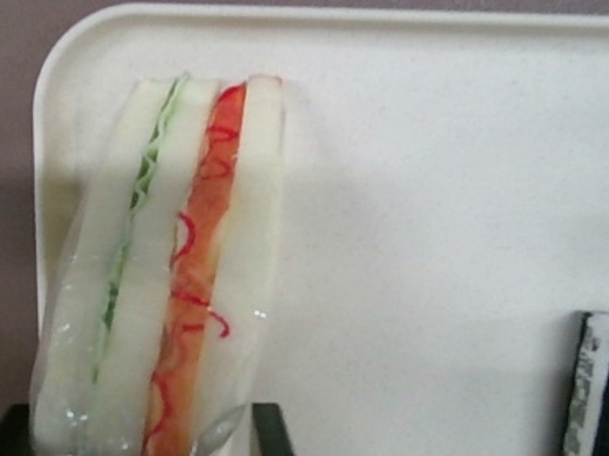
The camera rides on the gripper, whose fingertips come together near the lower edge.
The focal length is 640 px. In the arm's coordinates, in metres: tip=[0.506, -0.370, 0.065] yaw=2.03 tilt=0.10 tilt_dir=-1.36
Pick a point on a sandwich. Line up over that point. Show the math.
Sandwich: at (171, 305)
Going straight down, the gripper lands at: (177, 435)
Gap right in the picture ≈ -0.001 m
Gap up in the picture ≈ 0.035 m
Picture right, in the arm's axes = (cos(yaw), sin(yaw)) = (cos(2.03), sin(2.03)) = (-0.443, 0.896)
Picture up, in the arm's axes = (-sin(yaw), cos(yaw)) = (-0.896, -0.443)
Move = gap right * picture right + gap up * picture up = -0.001 * (-0.443, 0.896) + 0.035 * (-0.896, -0.443) = (-0.031, -0.016) m
New position = tip + move = (0.506, -0.370) + (-0.031, -0.016) = (0.475, -0.386) m
Length of the move = sqrt((-0.031)^2 + (-0.016)^2) = 0.035 m
Already lined up (within 0.02 m)? 0.035 >= 0.02, so no
